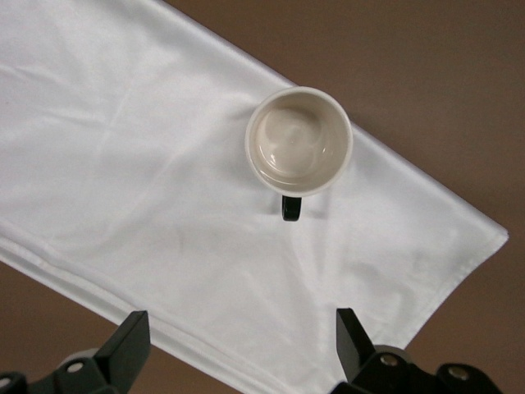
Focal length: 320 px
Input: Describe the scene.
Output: An empty mug with a cream interior and a dark handle sits on a white cloth, seen from above. The cloth lies diagonally across a plain brown surface. Two black gripper fingers show at the bottom edge of the photo.
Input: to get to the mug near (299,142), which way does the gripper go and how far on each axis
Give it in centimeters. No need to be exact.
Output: right: 5, up: 10, forward: 21
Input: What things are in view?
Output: A mug, a white cloth, a brown surface and two black gripper fingers are in view.
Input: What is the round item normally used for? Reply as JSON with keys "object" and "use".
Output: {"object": "mug", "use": "holding drinks such as coffee or tea"}
